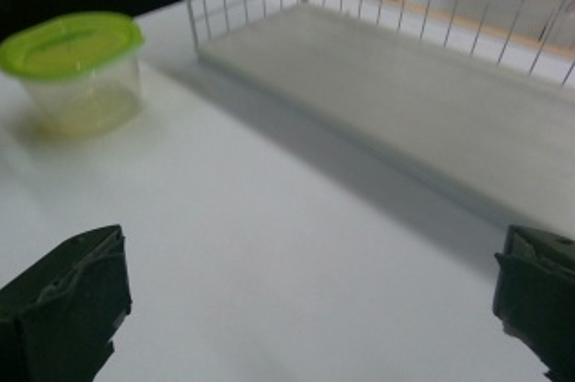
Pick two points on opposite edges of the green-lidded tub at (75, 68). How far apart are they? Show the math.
Real size ≈ 8.4 cm
Edges: (30, 94), (138, 50)
Apparent size = √((138 - 30)² + (94 - 50)²) = 117 px
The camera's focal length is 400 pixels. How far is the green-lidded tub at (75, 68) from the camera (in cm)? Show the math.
Distance = focal length · real size / apparent size = 400 · 8.4 / 117 = 28.7 cm
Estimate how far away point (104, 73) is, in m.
0.286
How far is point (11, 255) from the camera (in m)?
0.243
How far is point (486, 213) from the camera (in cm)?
23.7
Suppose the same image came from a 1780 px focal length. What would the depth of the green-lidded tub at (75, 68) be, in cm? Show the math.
Distance = focal length · real size / apparent size = 1780 · 8.4 / 117 = 127.8 cm
